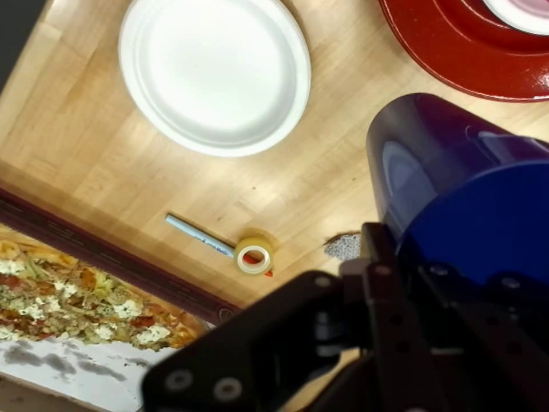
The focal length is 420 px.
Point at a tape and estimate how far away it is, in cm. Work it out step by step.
Pixel: (253, 241)
Edge pixels: (253, 237), (253, 274)
Size in the image = 274 - 237 = 37 px
Real size ≈ 4.4 cm
Depth = focal length × real size / size in the image = 420 × 4.4 / 37 = 49.9 cm
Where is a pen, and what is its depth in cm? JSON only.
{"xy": [199, 234], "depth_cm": 47.2}
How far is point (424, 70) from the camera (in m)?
0.34
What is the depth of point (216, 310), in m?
0.53
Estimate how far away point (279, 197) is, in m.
0.44
